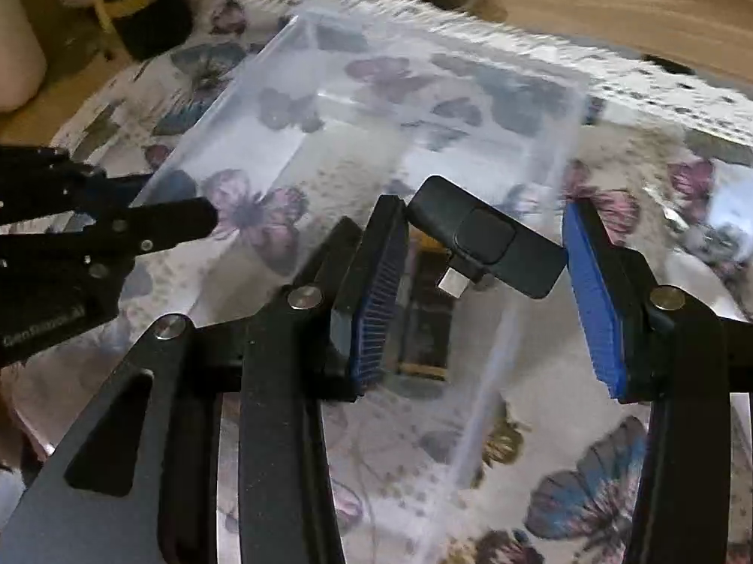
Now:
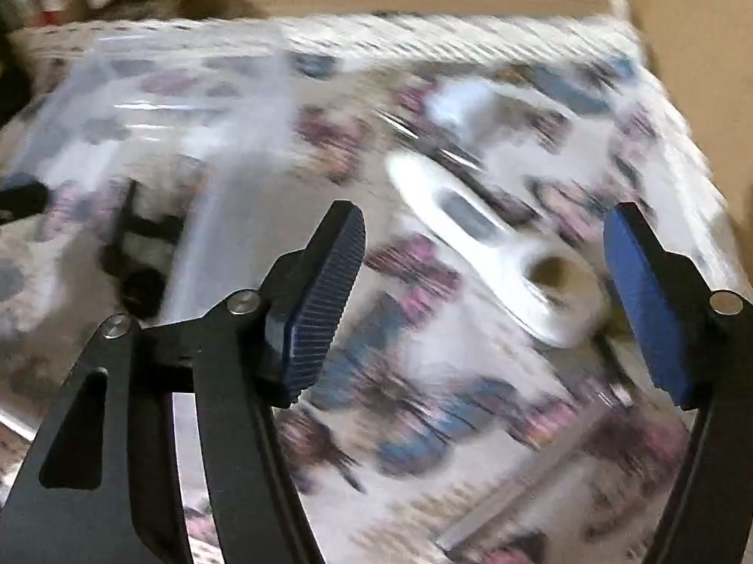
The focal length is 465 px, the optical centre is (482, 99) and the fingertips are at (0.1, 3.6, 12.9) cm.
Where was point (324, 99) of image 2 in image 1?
[591, 155]
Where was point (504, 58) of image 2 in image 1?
out of view
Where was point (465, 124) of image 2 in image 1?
out of view
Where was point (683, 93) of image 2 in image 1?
out of view
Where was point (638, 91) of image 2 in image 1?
out of view
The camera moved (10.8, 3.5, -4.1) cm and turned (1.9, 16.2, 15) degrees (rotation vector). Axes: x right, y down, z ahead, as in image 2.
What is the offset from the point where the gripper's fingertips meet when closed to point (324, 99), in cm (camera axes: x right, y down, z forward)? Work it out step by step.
Same point in image 1: (591, 155)
Lens distortion: small
Corrected for the turn = (591, 155) rotated by (-1.9, -16.2, -15) degrees = (472, 156)
Disparity in x = 472 - 324 = 148 px
Pixels from centre = 472 - 482 = -10 px
Depth = (focal length · move right - pixels from centre · move ahead) / disparity = (465 · 10.8 - (-10) · (-4.1)) / 148 = (5022 - 41) / 148 = 4981 / 148 = 33.7 cm
Right of the camera ≈ -11.9 cm
Down from the camera ≈ 0.0 cm
From the fingertips = (right, down, depth) - fingertips = (-11.9, 0.0, 33.7) - (0.1, 3.6, 12.9) = (-12.0, -3.6, 20.8) cm
Would the fingertips close on that exact spot? no
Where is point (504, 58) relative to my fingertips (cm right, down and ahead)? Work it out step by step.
Same point in image 1: out of view, so can't triangulate
Estimated depth ≈ 36.6 cm
Right of the camera = (x - centre x) · depth / focal length = (504 - 482) · 36.6 / 465 = 1.7 cm
Down from the camera = (y - centre y) · depth / focal length = (58 - 99) · 36.6 / 465 = -3.2 cm
From the fingertips = (right, down, depth) - fingertips = (1.7, -3.2, 36.6) - (0.1, 3.6, 12.9) = (1.6, -6.8, 23.7) cm
Would the fingertips close on that exact spot? no
